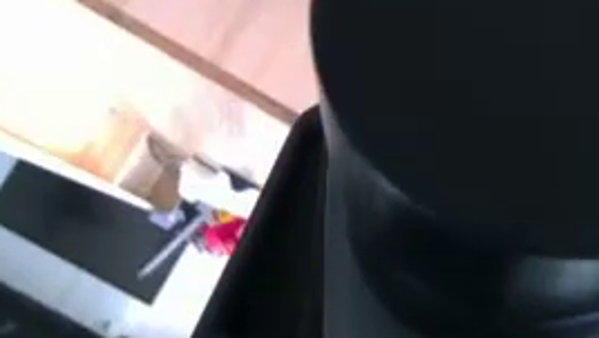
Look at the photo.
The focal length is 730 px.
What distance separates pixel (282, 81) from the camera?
Pixel (282, 81) sits about 759 mm away.

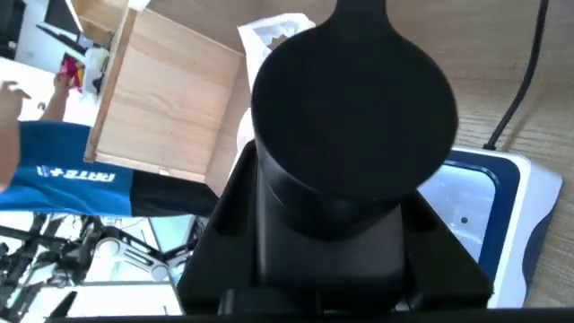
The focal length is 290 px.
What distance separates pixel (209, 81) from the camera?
Pixel (209, 81) sits about 696 mm away.

